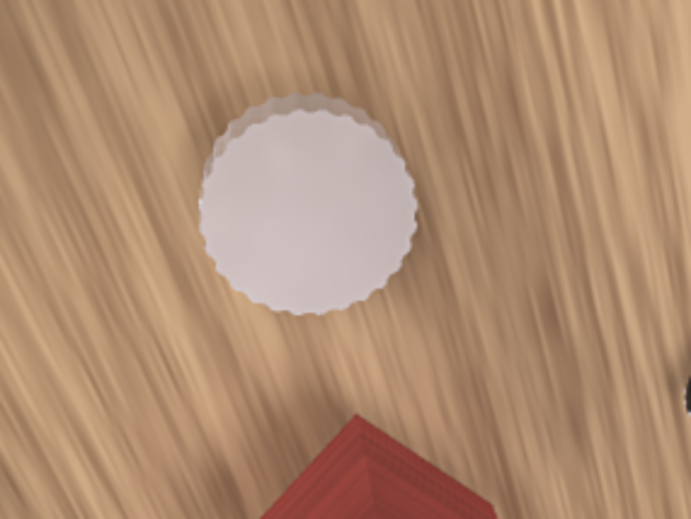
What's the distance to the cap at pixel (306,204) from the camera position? Approximately 16.4 cm.
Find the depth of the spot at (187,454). Approximately 19.4 cm.
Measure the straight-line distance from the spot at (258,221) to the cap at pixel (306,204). Approximately 0.8 cm.
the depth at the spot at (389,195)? Approximately 16.5 cm.
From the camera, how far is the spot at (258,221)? Approximately 16.5 cm.
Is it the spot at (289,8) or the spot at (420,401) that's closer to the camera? The spot at (289,8).
